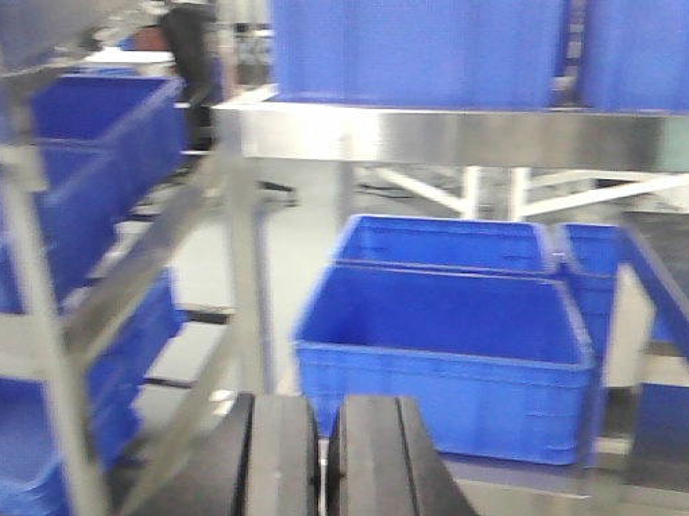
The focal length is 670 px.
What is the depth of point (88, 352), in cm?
97.6
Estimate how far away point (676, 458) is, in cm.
90.7
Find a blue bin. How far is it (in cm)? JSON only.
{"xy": [415, 326], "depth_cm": 120.7}
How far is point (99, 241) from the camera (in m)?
1.043
